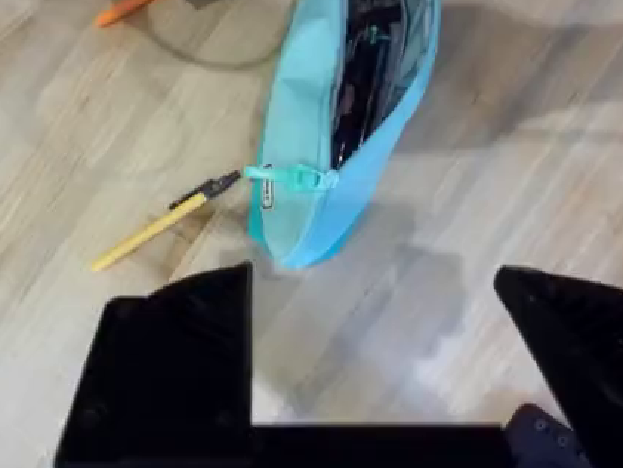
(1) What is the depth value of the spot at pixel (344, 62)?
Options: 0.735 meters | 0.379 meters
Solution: 0.379 meters
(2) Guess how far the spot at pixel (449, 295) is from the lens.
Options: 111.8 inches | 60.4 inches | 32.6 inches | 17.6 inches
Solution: 17.6 inches
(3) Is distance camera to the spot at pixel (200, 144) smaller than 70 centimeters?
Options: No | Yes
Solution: Yes
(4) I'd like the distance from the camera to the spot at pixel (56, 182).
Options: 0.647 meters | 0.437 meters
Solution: 0.437 meters
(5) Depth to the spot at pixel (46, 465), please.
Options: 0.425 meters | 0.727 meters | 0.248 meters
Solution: 0.425 meters
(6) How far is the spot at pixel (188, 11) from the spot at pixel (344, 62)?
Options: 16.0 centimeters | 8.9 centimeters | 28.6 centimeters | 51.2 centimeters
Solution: 16.0 centimeters
